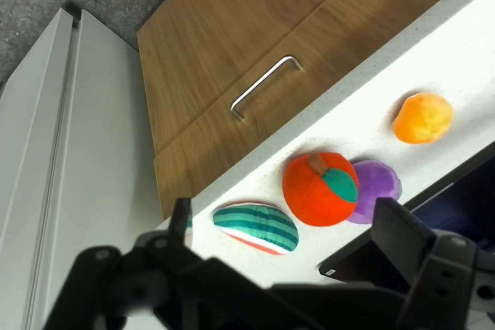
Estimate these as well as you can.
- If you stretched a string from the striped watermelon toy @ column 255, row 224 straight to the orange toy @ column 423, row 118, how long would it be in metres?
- 0.203 m.
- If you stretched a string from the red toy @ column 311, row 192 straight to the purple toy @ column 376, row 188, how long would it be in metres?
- 0.085 m.
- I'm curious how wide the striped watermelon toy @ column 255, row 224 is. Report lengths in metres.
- 0.052 m.
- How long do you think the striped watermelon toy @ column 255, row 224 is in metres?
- 0.105 m.
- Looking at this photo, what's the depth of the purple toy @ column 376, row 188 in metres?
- 0.370 m.
